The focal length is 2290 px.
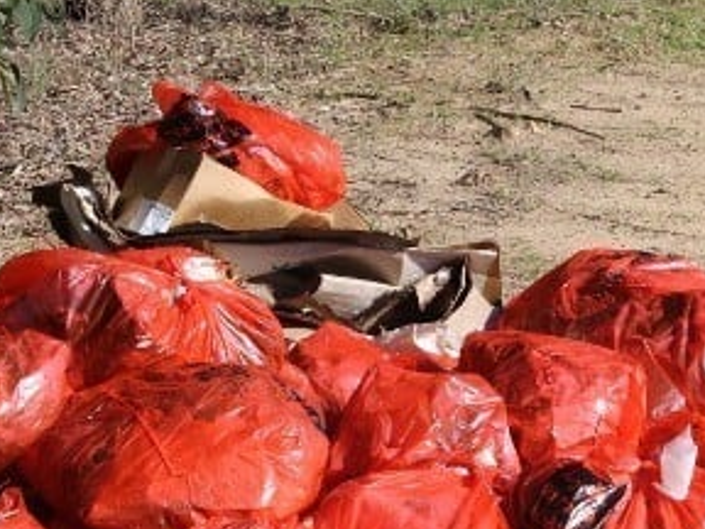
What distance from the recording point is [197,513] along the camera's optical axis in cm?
480

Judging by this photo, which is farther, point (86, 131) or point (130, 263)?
point (86, 131)

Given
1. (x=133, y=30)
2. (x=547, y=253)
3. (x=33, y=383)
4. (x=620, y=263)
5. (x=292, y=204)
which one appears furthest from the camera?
(x=133, y=30)

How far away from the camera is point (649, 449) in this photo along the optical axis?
17.9 feet

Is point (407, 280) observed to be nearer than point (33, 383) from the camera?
No

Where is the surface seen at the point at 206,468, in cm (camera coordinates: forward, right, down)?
(486, -31, 43)

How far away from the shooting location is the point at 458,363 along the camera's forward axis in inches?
228

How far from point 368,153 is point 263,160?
117 inches

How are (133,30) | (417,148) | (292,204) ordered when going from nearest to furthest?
(292,204), (417,148), (133,30)

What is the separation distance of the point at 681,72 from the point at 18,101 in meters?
7.11

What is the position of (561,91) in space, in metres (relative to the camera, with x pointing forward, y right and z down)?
(11.98, 1.10, -0.90)

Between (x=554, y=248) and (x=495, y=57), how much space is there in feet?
12.5

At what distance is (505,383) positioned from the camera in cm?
555

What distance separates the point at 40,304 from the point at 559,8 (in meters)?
8.95

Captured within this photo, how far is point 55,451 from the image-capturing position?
5.02m

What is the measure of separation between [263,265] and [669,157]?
4.37 m

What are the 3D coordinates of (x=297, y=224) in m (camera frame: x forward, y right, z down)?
(7.19, -0.17, -0.13)

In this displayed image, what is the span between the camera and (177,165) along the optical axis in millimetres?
7288

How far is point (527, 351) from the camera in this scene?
220 inches

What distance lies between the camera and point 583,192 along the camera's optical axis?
1000cm

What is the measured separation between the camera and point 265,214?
7207 mm

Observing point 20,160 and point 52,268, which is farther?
point 20,160

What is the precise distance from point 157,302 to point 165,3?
8.45 m
